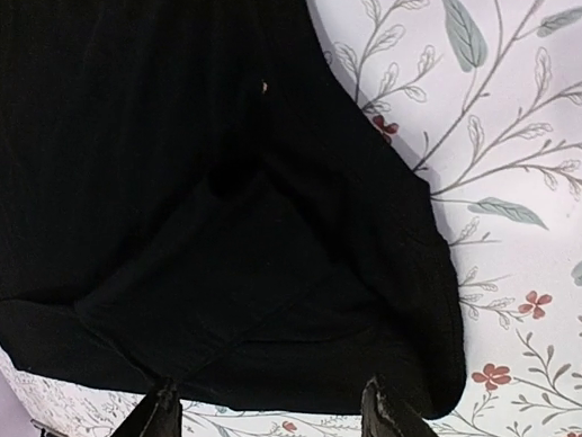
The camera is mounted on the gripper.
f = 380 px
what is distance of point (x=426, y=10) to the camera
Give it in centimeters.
12.4 centimeters.
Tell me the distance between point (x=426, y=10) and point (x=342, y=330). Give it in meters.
0.147 meters.
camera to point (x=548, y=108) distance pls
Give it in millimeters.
117 millimeters.
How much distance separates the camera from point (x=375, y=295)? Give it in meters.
0.167 meters.
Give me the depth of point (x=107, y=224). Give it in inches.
9.5 inches.
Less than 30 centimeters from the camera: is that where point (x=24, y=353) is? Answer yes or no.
No.
